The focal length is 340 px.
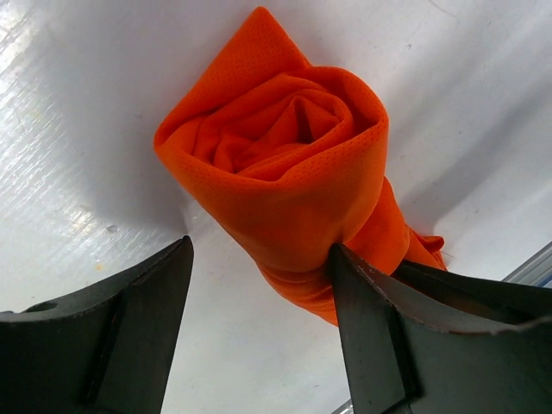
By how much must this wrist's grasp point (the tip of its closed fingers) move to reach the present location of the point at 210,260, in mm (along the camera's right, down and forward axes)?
(-27, 9, 24)

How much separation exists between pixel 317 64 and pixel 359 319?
99 millimetres

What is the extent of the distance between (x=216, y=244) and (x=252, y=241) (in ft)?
0.17

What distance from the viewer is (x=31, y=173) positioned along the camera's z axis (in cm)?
11.8

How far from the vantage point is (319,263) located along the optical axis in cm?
14.1

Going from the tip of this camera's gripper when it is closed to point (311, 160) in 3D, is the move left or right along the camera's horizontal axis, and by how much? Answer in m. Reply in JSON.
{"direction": "right", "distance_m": 0.018}

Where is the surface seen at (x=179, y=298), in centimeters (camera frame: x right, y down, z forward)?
(-3.7, 3.5, 13.0)

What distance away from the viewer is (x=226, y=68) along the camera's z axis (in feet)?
0.39

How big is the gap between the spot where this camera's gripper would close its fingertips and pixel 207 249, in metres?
0.03

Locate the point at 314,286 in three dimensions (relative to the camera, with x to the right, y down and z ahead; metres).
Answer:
(0.018, 0.035, 0.151)

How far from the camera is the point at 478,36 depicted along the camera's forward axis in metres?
0.16

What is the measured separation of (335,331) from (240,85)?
0.21 metres

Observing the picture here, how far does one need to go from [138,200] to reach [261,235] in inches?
2.25

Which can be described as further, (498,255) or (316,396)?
(316,396)

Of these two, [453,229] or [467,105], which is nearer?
[467,105]

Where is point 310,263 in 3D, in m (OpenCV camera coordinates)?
(0.014, 0.022, 0.136)

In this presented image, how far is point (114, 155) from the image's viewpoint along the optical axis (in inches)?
4.95

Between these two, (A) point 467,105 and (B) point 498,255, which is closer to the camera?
(A) point 467,105

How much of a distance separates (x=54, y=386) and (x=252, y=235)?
0.07 meters

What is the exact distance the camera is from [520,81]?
0.19 m

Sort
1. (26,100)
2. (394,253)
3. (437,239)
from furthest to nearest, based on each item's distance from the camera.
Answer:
(437,239)
(394,253)
(26,100)

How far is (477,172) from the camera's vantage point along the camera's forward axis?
0.22 metres

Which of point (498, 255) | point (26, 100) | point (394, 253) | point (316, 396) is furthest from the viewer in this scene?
point (316, 396)

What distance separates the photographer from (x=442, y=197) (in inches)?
8.62

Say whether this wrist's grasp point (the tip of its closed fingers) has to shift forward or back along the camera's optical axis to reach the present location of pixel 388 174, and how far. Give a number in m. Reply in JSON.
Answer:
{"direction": "forward", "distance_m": 0.039}

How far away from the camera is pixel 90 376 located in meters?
0.07

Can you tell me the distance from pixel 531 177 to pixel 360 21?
199mm
